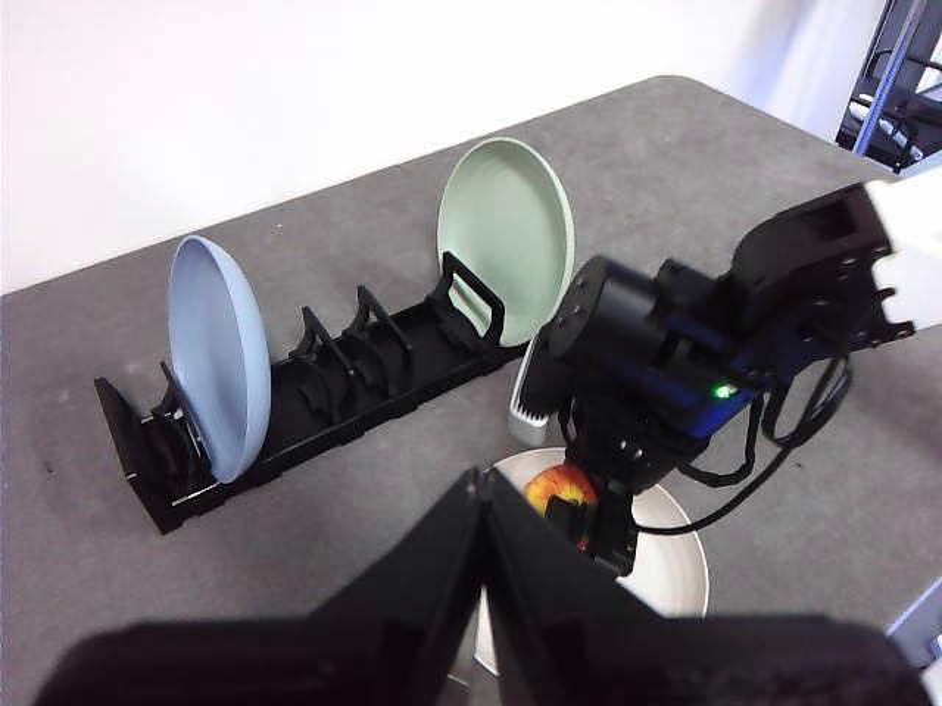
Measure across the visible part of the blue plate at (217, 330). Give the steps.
True span ≈ 18.3 cm
Opposite edges: (200, 237), (239, 474)
Apparent span = √((239 − 200)² + (474 − 237)²) = 240 px
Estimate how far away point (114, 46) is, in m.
0.671
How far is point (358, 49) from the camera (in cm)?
81.8
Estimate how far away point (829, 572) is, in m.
0.517
